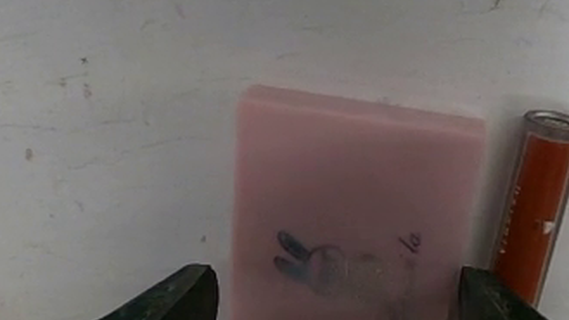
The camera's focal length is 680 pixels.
1. If someone who confuses left with right were asked to point at the object on the left here, which would they point at, the red-and-black tube or the flat pink square palette?
the red-and-black tube
2. To keep a tool well away from the flat pink square palette, on which side of the red-and-black tube should it wait, left or right in the image?
right
